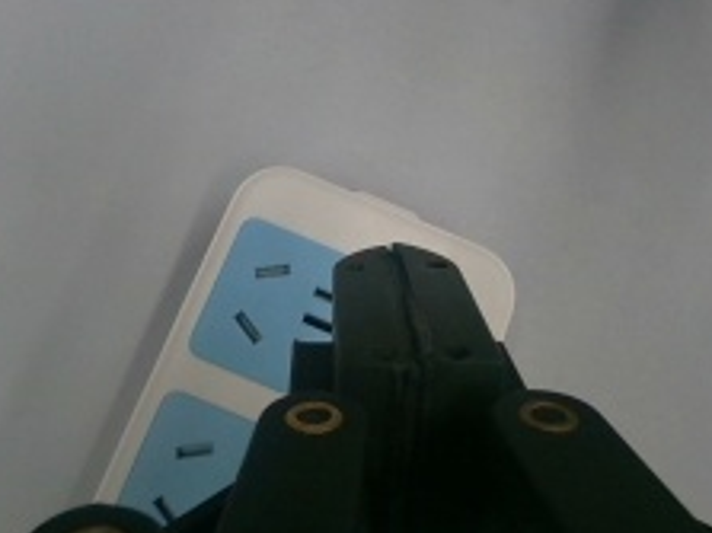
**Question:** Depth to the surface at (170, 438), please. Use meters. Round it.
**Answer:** about 0.15 m

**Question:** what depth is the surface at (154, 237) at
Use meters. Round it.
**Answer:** about 0.18 m

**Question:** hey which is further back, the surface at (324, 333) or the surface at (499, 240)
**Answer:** the surface at (499, 240)

